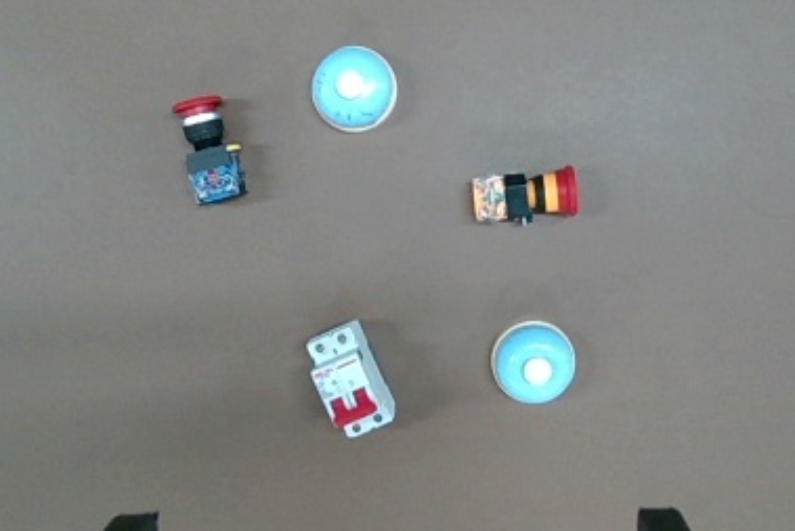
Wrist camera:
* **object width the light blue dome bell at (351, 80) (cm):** 6.1
